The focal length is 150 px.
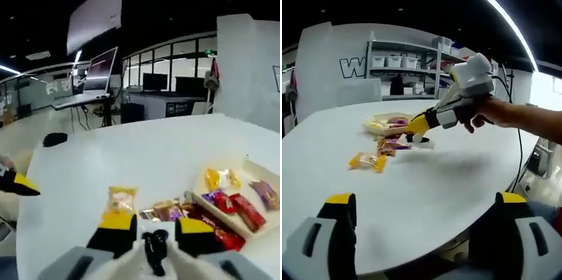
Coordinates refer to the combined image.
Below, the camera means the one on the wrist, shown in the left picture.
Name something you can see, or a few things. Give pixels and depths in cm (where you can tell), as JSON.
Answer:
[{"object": "yellow packet", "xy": [119, 200], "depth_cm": 20.6}, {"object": "beige tray", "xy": [275, 214]}]

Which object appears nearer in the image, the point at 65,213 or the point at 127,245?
the point at 127,245

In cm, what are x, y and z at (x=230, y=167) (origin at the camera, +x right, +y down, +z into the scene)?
(20.0, 6.0, 27.3)

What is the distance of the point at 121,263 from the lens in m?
0.048

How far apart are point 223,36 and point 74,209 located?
2.988 meters

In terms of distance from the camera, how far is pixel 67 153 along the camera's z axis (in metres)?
0.387

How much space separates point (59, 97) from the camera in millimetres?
5531

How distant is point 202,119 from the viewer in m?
0.773

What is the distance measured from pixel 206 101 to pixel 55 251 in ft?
9.050

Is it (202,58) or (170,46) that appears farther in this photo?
(170,46)

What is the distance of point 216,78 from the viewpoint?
208.5 cm

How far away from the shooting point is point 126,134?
0.525 m

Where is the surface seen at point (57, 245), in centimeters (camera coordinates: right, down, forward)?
(-11.8, 13.9, 13.5)

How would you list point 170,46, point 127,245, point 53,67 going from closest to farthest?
point 127,245
point 170,46
point 53,67

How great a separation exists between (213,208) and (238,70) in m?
2.570

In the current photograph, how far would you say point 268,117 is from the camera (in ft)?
5.213

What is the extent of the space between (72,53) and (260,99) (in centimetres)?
250.1

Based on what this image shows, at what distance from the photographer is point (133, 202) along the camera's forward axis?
0.214m
